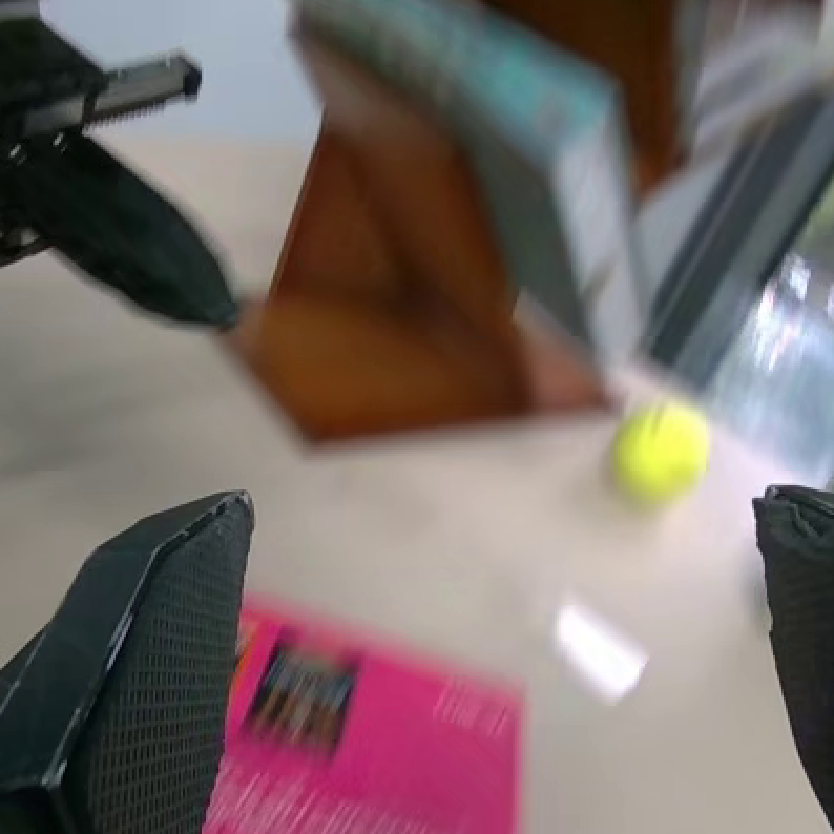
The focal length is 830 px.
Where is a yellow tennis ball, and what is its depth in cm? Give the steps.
Pixel: (662, 442)
Opposite edges: (614, 453), (709, 453)
Size in the image = 709 - 614 = 95 px
Actual size ≈ 5.6 cm
Depth = focal length · actual size / size in the image = 830 · 5.6 / 95 = 48.9 cm
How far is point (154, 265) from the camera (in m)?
0.231
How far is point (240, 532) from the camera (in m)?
0.101
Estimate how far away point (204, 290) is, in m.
0.236
